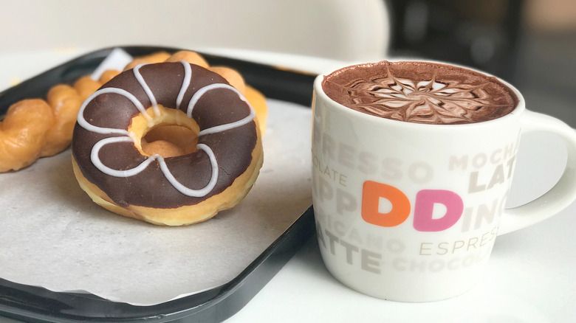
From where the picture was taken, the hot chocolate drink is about 388 mm away.
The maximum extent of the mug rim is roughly 84 mm.
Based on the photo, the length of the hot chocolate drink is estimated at 83 mm.
